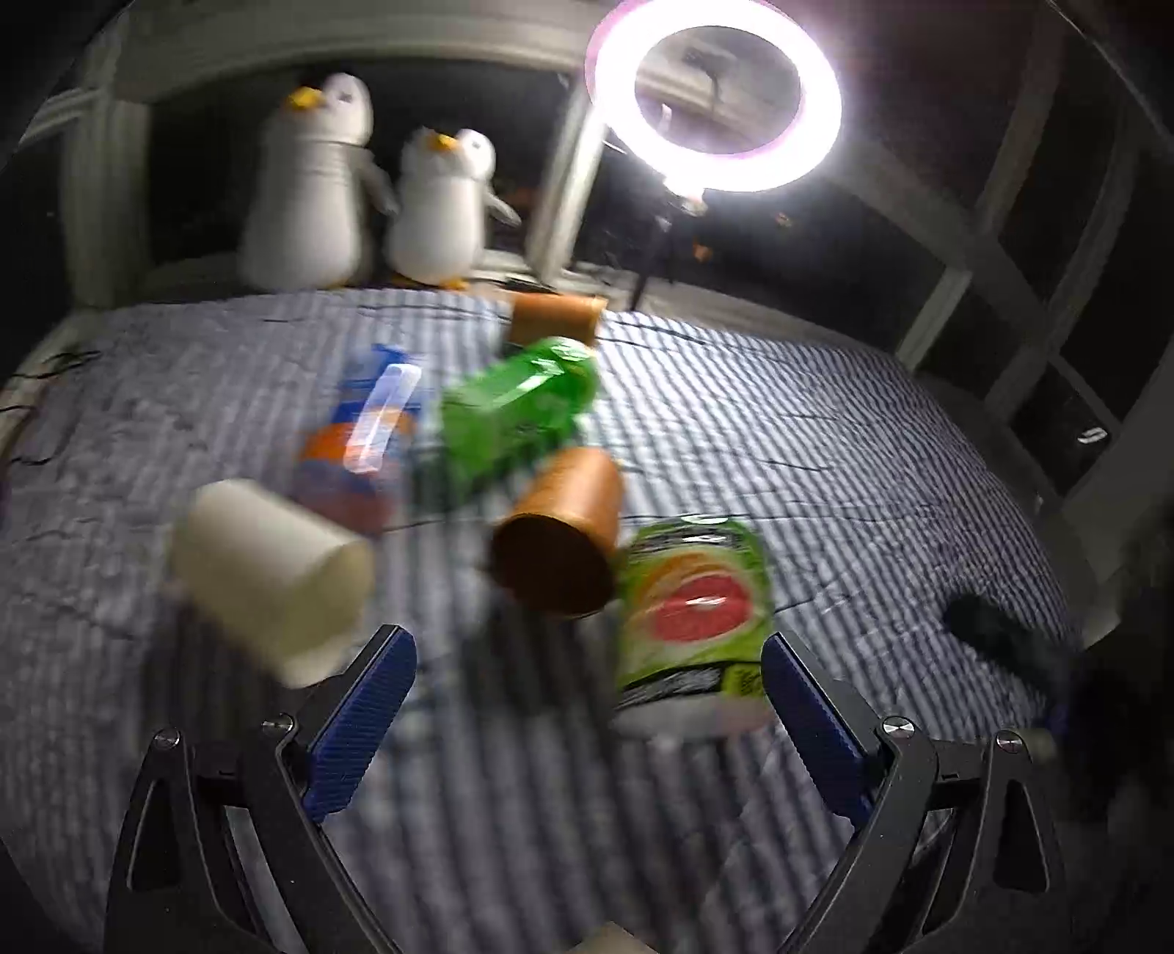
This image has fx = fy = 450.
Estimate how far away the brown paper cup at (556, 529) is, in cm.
23.8
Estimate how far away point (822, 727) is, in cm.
7.5
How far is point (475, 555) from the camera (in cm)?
26.9
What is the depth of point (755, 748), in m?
0.226
